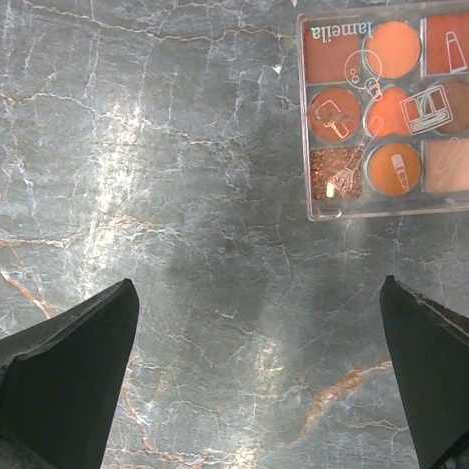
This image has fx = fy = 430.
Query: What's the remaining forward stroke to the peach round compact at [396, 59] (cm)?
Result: 6.1 centimetres
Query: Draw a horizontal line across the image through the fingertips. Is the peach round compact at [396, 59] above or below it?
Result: Above
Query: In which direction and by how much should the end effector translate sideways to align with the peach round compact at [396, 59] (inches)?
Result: Right by 1.9 inches
